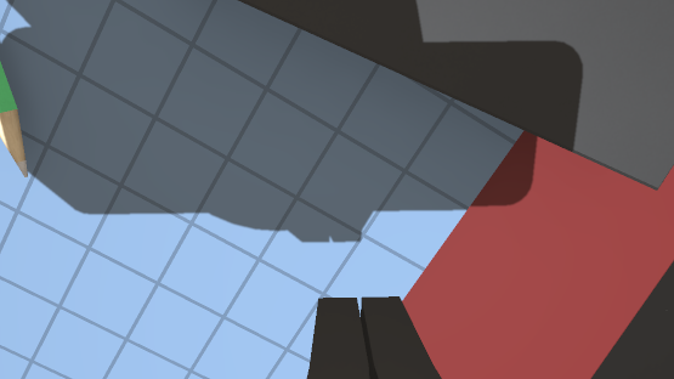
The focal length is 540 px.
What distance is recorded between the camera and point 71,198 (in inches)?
6.66

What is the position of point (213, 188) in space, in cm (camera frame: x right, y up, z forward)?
(-4.0, 0.0, 17.0)

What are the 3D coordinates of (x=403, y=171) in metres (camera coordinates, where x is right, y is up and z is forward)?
(0.021, 0.006, 0.171)

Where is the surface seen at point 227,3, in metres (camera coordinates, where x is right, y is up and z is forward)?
(-0.032, 0.054, 0.155)

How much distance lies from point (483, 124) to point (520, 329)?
0.076m

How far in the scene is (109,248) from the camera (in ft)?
0.572

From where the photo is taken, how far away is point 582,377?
0.198m

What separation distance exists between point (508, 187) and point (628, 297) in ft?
0.199

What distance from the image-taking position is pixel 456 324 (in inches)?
7.48

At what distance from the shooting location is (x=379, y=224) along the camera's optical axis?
0.175 metres

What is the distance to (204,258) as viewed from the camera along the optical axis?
0.579 ft

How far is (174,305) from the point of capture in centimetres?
18.1

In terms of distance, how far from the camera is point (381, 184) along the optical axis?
17.2cm

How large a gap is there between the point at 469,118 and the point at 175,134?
0.299 ft

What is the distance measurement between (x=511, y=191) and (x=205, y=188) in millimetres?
99

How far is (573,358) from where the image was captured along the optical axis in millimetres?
196
